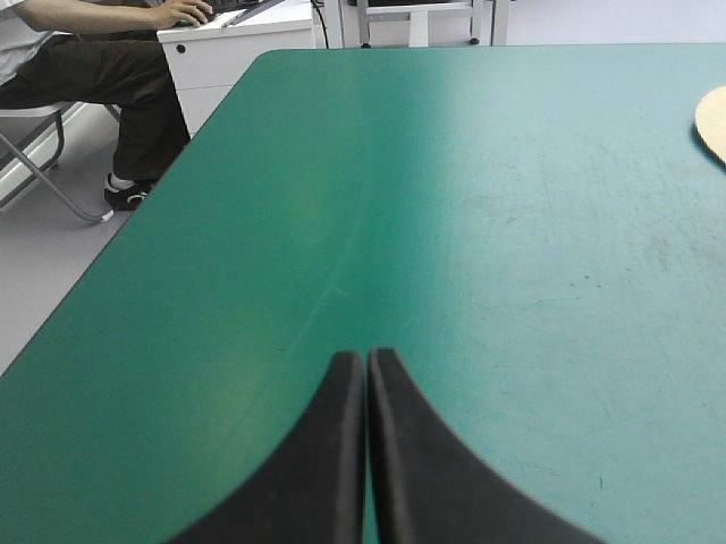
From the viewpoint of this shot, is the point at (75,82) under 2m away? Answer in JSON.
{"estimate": true}
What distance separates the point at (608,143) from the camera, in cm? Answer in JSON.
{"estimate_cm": 53.1}
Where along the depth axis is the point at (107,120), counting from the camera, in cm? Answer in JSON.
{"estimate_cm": 204.9}
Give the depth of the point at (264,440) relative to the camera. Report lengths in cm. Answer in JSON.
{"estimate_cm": 30.9}
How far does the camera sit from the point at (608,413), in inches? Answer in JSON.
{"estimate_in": 12.2}
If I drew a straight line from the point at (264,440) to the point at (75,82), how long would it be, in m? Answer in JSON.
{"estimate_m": 1.486}
